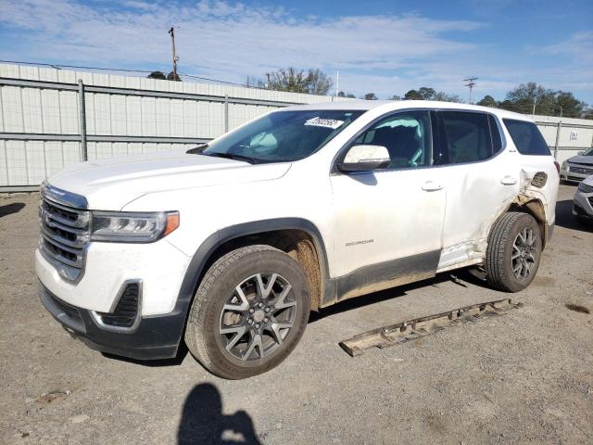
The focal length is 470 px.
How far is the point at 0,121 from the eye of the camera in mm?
9836

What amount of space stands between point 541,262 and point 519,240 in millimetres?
1838

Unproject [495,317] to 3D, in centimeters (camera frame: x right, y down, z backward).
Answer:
(178, 85, -423)

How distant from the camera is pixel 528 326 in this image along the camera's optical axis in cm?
408

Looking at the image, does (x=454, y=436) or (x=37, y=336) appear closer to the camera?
(x=454, y=436)

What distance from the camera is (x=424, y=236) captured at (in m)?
3.91

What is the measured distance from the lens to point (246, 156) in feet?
11.9

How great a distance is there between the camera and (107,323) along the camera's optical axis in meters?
2.63

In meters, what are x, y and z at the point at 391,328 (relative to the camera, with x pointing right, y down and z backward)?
(0.76, 0.85, -3.77)

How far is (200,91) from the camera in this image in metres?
12.1

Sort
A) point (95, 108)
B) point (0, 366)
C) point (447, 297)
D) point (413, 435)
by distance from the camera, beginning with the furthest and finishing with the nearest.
point (95, 108) → point (447, 297) → point (0, 366) → point (413, 435)

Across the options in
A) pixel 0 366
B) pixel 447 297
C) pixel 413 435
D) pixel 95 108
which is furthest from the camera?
pixel 95 108

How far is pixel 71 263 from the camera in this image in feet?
8.89

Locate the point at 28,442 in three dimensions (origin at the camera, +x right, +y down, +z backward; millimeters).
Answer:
(-1371, 1125, -2410)

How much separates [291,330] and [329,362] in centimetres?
41

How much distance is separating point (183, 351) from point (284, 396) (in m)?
0.95

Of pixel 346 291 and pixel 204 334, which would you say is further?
pixel 346 291

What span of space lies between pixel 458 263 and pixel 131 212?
3.04 metres

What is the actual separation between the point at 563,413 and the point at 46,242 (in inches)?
132

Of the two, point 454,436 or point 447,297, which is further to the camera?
point 447,297

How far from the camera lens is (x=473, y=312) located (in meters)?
4.28

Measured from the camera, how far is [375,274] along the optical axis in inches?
144

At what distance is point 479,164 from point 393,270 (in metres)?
1.42
